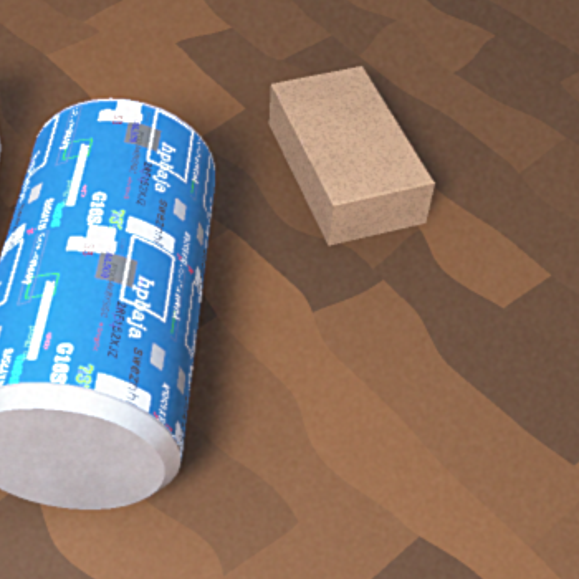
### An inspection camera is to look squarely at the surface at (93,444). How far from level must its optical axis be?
0 degrees

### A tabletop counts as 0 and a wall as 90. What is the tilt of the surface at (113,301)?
20 degrees

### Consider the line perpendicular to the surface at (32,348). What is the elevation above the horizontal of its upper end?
76 degrees

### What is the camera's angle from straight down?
38 degrees

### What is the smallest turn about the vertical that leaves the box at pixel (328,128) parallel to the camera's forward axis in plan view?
23 degrees

